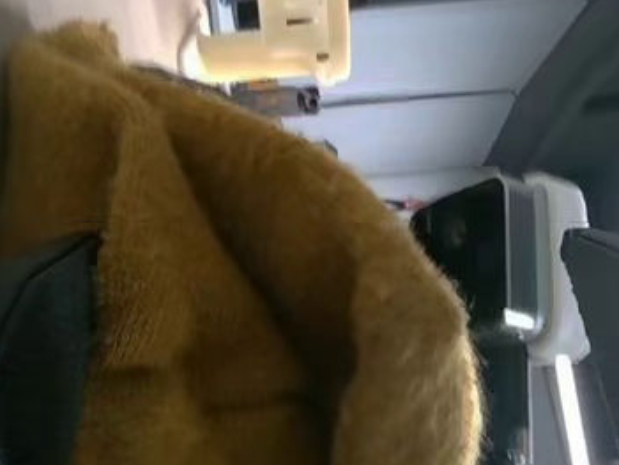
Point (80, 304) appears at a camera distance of 9 centimeters.
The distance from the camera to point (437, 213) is 21 centimeters.
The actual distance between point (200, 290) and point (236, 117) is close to 3 centimeters.
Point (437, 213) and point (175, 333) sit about 12 centimeters from each other.
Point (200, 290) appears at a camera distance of 10 centimeters.
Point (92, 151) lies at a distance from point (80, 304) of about 3 centimeters.
